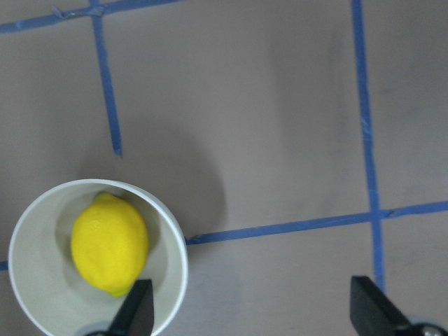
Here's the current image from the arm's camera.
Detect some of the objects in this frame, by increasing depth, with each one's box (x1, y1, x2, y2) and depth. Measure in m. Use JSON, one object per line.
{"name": "yellow lemon", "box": [71, 192, 148, 297], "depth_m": 0.279}
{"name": "white bowl", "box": [8, 179, 188, 336], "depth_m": 0.308}

